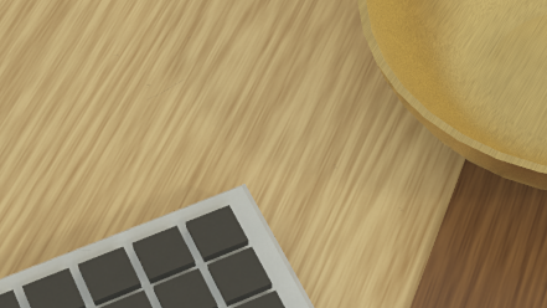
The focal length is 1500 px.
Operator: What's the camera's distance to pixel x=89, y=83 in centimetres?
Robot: Around 56.8 cm.
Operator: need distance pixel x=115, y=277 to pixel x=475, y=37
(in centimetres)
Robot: I'd say 16.9 cm.
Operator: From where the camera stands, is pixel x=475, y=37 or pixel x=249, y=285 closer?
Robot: Pretty sure it's pixel x=249, y=285.
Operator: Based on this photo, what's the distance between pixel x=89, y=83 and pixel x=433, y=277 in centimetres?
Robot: About 15.4 cm apart.
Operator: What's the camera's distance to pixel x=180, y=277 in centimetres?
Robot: Estimated at 49.0 cm.
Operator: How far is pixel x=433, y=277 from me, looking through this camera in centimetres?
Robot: 50.5 cm.
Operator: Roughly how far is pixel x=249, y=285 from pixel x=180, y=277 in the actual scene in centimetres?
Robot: Roughly 2.3 cm in a straight line.
